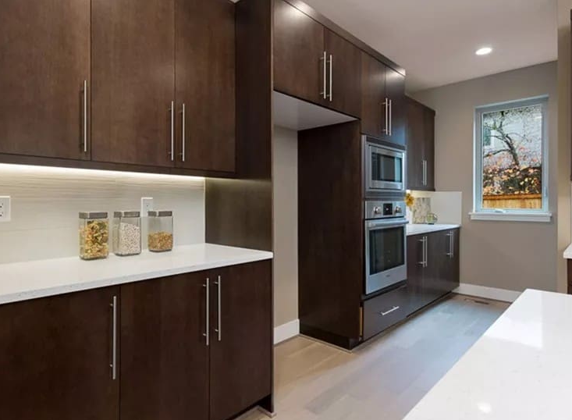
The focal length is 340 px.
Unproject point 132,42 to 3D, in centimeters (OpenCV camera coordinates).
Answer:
(-75, -82, 166)

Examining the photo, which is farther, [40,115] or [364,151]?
[364,151]

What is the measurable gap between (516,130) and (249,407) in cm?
419

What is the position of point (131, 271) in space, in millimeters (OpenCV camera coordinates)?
(-653, 259, 1446)

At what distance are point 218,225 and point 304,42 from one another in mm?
1299

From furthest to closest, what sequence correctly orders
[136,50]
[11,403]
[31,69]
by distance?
1. [136,50]
2. [31,69]
3. [11,403]

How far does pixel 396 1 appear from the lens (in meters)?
2.61

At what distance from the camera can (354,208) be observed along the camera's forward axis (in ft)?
8.71

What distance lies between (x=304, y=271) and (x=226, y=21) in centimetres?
202

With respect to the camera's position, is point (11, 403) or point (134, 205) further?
point (134, 205)

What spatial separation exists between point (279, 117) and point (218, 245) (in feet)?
3.48

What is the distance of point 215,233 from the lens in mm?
2272

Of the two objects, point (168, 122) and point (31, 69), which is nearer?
point (31, 69)

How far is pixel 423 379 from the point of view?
90.8 inches

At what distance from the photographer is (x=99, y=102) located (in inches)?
61.7

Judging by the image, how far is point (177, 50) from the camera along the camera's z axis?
5.98 ft

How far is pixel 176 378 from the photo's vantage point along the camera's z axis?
155 cm

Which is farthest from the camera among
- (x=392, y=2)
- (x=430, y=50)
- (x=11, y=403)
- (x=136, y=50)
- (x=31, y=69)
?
(x=430, y=50)

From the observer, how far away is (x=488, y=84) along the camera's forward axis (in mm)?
4120

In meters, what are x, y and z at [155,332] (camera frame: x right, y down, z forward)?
(-0.56, 0.53, 1.48)

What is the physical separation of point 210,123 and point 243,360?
1.33 meters

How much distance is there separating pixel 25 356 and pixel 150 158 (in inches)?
38.8

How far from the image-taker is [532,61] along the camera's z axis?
12.1 feet
